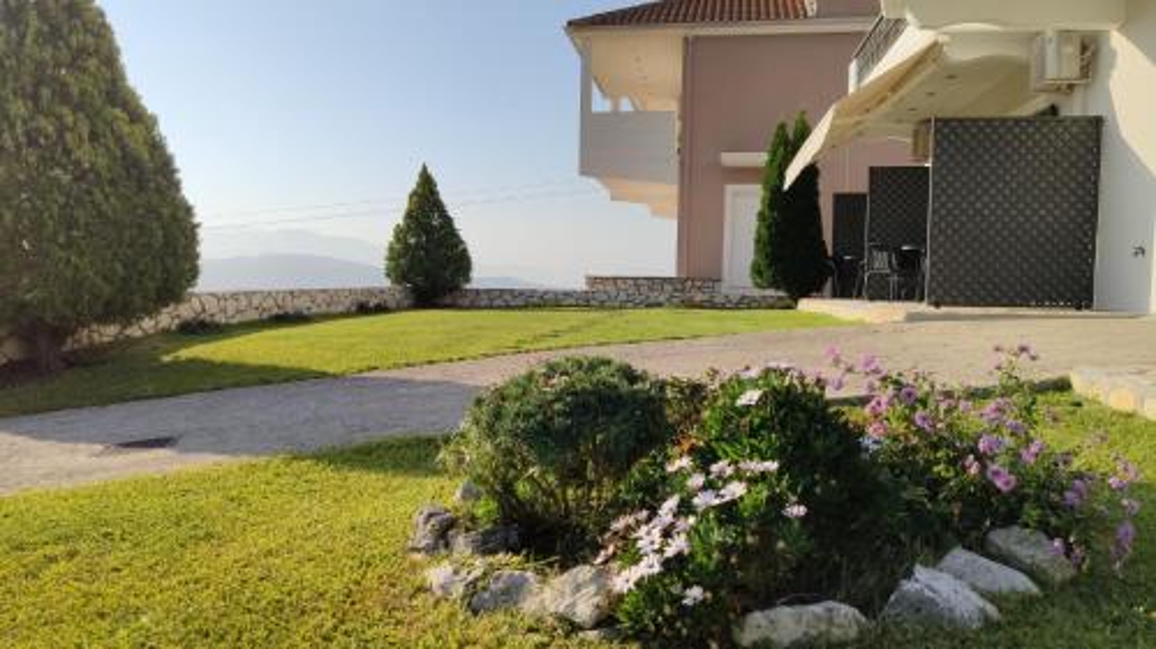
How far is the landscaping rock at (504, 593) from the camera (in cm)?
471.9
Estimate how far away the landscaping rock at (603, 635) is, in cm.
424.2
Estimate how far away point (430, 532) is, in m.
5.559
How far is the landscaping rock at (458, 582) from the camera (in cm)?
487.5
